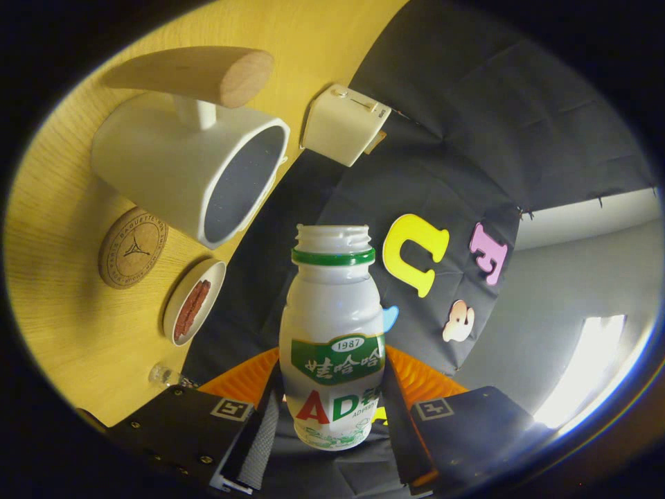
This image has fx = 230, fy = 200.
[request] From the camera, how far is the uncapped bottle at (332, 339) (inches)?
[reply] 3.5 inches
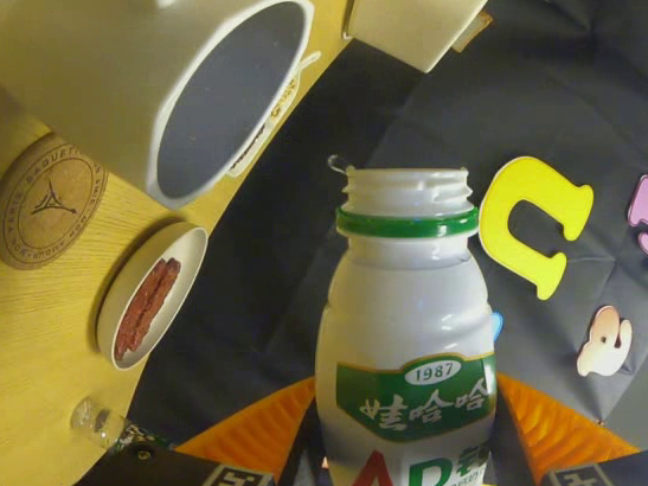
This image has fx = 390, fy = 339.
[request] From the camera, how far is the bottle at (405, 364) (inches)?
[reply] 3.6 inches
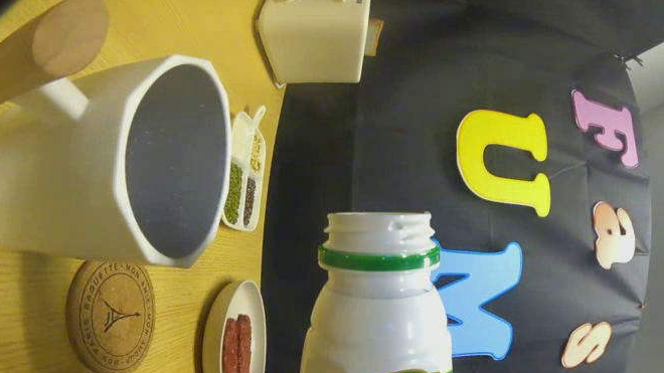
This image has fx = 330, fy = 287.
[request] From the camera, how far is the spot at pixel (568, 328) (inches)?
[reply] 25.5 inches
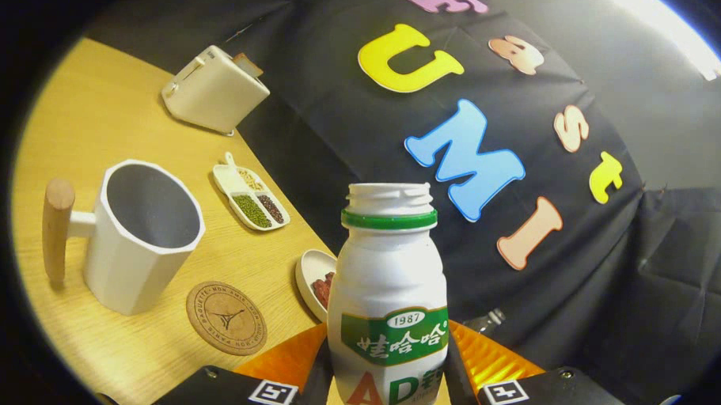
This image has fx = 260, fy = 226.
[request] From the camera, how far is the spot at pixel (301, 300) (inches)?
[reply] 12.2 inches
